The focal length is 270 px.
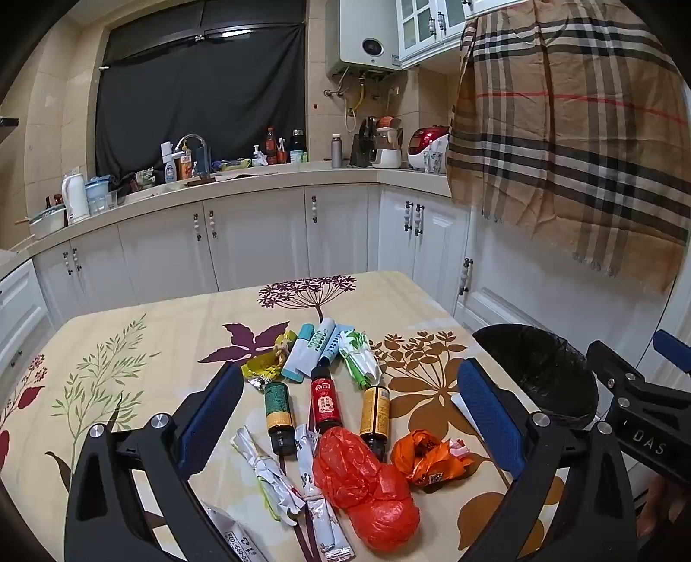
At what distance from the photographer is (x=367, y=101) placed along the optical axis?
4.573 ft

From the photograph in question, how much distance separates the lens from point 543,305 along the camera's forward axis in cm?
49.9

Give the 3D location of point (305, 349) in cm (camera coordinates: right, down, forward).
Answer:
(-5.0, 6.6, 29.1)

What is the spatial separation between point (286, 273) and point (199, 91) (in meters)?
1.326

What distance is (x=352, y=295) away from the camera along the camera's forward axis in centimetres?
42.2

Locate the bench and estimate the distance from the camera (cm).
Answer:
(129,346), 29.0 cm

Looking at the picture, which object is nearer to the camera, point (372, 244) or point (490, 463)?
point (490, 463)

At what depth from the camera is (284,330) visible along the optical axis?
0.344m

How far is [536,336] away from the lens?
1.421 ft

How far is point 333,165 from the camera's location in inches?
58.36

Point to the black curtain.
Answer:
(199, 95)

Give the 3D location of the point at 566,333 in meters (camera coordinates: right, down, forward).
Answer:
(0.486, 0.097, 0.439)

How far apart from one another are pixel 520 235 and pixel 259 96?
5.307ft

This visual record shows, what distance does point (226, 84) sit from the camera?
3.735 feet

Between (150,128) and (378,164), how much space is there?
145.5cm

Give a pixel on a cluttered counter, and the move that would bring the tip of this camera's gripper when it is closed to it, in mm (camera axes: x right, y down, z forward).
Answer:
(276, 174), offset (-293, -499, 839)

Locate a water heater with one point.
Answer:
[367,34]

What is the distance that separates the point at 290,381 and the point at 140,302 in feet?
3.820

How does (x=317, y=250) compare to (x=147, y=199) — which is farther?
(x=317, y=250)

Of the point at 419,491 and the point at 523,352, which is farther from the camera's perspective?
the point at 523,352

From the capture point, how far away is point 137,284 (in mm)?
934
